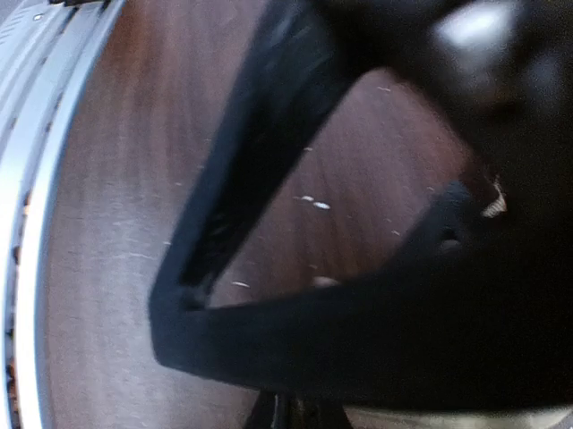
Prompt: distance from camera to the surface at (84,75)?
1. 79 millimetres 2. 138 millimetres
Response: 2

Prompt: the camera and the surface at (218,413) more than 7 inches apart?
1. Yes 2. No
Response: 2

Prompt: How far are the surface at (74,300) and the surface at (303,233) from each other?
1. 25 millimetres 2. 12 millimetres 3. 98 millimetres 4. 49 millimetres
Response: 3

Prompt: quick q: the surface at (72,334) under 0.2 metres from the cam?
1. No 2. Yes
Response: 2

